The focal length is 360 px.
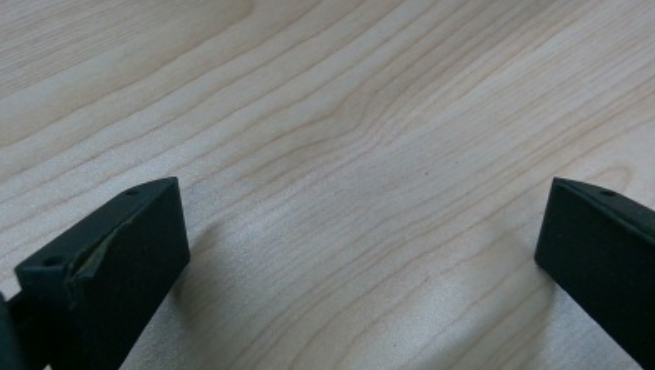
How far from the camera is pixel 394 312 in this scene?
0.371 ft

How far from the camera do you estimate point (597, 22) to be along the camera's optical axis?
16.4 centimetres

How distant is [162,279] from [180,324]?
1.55 inches

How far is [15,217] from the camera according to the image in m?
0.126

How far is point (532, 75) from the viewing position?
0.498ft

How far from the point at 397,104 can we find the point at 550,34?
0.082m

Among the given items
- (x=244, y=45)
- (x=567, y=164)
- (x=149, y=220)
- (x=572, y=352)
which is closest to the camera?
(x=149, y=220)

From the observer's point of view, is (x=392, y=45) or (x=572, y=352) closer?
(x=572, y=352)

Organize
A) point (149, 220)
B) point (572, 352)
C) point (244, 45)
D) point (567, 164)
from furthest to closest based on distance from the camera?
point (244, 45), point (567, 164), point (572, 352), point (149, 220)

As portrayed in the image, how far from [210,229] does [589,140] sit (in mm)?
146

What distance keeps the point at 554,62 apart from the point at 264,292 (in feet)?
0.498

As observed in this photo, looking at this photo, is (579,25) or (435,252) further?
(579,25)

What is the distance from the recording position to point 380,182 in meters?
0.132

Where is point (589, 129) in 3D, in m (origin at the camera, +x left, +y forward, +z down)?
(-0.103, 0.141, -0.022)

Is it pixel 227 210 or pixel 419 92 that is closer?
pixel 227 210

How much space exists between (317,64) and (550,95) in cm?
9.7

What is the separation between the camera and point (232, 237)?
0.123m

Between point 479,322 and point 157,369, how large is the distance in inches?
3.89

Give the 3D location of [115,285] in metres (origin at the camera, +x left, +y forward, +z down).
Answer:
(0.038, 0.064, 0.018)

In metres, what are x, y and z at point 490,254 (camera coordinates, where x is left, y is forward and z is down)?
(-0.055, 0.121, 0.023)

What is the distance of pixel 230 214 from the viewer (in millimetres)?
127

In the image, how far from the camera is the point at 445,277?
0.386ft

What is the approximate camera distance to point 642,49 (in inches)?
6.20
